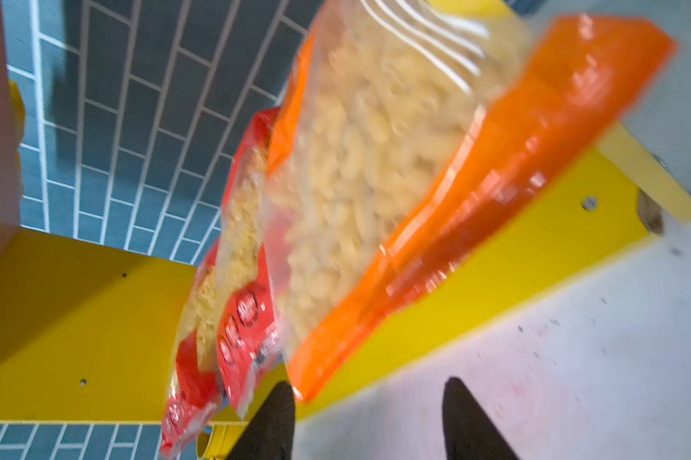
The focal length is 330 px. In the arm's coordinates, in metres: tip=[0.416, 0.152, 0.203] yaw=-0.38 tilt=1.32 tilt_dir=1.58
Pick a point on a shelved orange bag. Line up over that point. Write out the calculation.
Shelved orange bag: at (391, 165)
Going straight down, the gripper lands at: (645, 425)
Error right in the picture ≈ 0.020 m (as if seen from straight overhead; perspective puts the point's pixel left of the landing spot)
Error up in the picture ≈ 0.068 m
Picture right, in the arm's axes = (cos(yaw), sin(yaw)) = (cos(-0.38), sin(-0.38)) = (0.929, -0.371)
Picture up, in the arm's axes = (-sin(yaw), cos(yaw)) = (0.371, 0.929)
Move = error right * picture right + error up * picture up = 0.020 * (0.929, -0.371) + 0.068 * (0.371, 0.929) = (0.044, 0.056) m
Target = tip + move = (0.416, 0.152) + (0.044, 0.056) = (0.460, 0.208) m
Length of the move = sqrt(0.044^2 + 0.056^2) = 0.071 m
Lined up before moving (within 0.02 m)? 0.071 >= 0.02, so no
